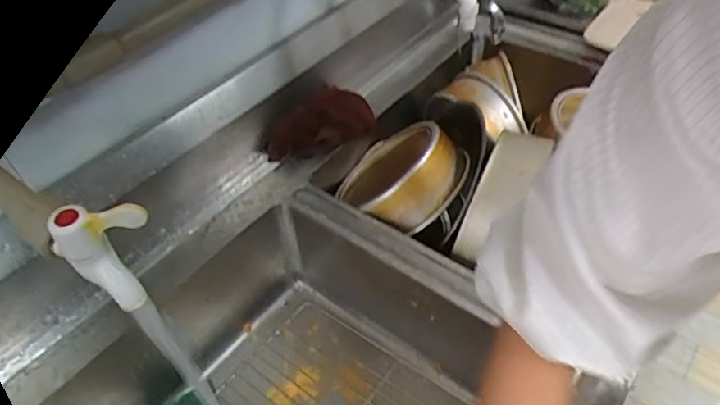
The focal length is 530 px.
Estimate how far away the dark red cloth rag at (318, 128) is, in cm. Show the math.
Edge pixels: (261, 150), (368, 105)
Actual size ≈ 18.1 cm
Size in the image = √((368 - 261)² + (150 - 105)²) = 116 px
Depth = focal length · actual size / size in the image = 530 · 18.1 / 116 = 82.7 cm
